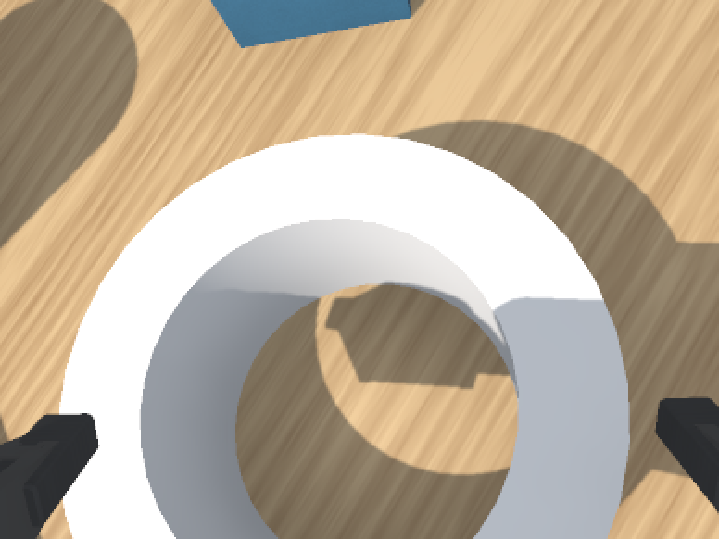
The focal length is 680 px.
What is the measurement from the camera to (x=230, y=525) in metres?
0.153

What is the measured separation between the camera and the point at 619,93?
18.6 cm

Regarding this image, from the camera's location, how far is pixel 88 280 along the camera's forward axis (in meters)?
0.207

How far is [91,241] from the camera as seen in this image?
0.211 m

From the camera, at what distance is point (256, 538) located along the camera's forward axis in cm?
15.9

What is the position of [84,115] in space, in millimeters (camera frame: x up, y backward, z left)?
(50, -226, 90)

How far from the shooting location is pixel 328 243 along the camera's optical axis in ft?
0.507

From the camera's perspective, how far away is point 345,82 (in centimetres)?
20.7

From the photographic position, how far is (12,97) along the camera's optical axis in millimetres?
236

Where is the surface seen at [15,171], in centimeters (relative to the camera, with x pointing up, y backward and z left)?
(3.2, -22.6, 11.3)

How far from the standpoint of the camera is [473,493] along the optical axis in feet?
0.534

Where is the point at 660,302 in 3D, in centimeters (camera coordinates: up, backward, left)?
(-0.9, -16.6, -7.5)
